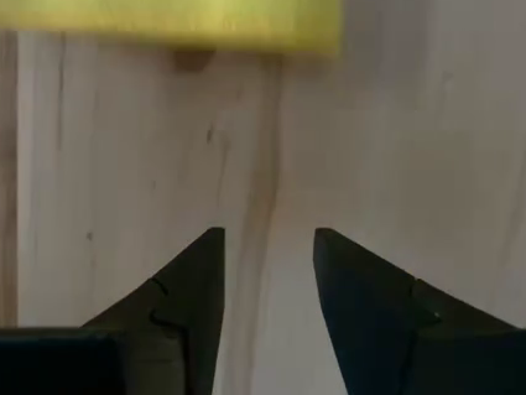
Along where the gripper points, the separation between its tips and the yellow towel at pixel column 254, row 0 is 4.9 centimetres.
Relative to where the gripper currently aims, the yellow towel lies 0.5 centimetres to the left and 6.5 centimetres up.
